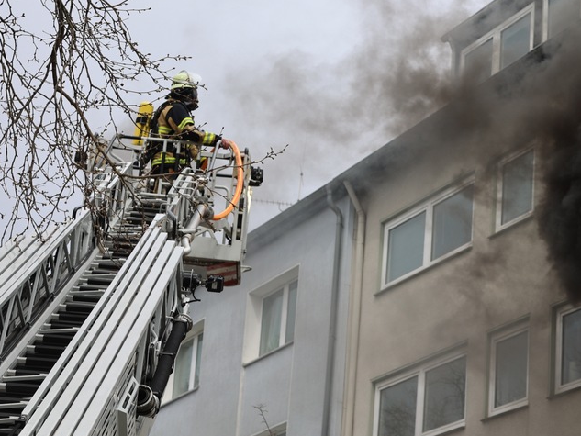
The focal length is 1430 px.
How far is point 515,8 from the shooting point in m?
19.5

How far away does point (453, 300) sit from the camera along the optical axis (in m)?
17.2

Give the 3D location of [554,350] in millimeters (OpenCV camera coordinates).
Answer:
(2836, 1420, 15163)

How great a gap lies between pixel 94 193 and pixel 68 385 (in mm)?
1096

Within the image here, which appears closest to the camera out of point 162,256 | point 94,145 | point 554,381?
point 94,145

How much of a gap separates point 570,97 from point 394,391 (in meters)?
4.73

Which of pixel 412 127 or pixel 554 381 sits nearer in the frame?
pixel 554 381

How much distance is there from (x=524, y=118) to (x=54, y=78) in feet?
30.9

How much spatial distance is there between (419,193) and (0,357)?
9618 mm

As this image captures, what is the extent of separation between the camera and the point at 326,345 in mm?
19150

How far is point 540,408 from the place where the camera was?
14.9 meters

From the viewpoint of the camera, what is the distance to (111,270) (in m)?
13.0

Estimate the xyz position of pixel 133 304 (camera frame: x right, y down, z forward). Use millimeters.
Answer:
(-1086, 599, 9973)

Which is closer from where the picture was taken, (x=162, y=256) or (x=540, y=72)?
(x=162, y=256)

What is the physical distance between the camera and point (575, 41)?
610 inches

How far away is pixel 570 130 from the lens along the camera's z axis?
15.2m

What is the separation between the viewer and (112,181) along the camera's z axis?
13.2 m

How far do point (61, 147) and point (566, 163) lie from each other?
812cm

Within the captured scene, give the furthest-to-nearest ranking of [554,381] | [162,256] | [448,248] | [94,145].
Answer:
[448,248], [554,381], [162,256], [94,145]

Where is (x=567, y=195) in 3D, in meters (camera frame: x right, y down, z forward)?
(2.83, -0.24, 14.43)

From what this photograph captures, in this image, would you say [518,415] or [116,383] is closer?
[116,383]

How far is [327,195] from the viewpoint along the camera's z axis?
20.1 metres

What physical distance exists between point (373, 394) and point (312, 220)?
3462 millimetres
